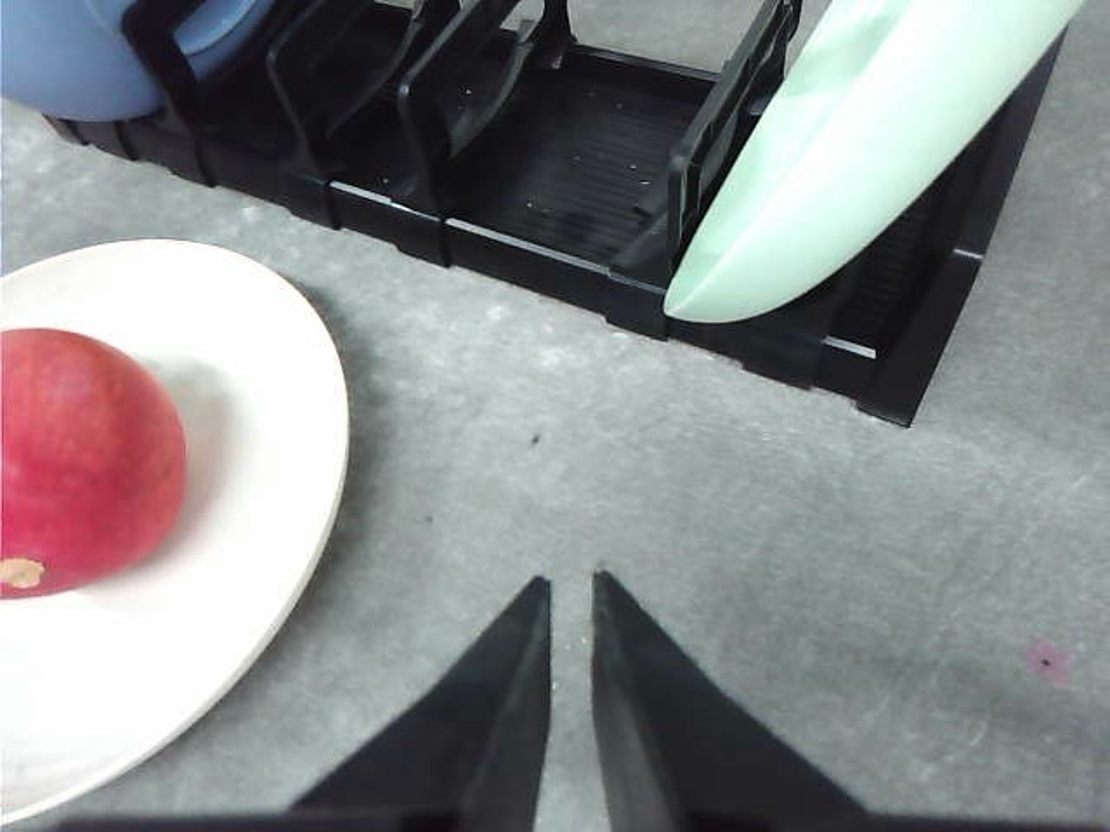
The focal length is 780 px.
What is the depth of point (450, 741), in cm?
7.8
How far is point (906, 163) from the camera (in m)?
0.141
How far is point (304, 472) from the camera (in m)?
0.256
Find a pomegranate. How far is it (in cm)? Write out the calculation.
Location: (78, 458)
Opposite edges: (93, 338), (93, 581)
Apparent size = 581 − 338 = 243 px
Real size ≈ 7.2 cm
Distance from the camera = focal length × real size ÷ apparent size = 780 × 7.2 ÷ 243 = 23.1 cm
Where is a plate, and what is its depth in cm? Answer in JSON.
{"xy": [262, 399], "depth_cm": 28.3}
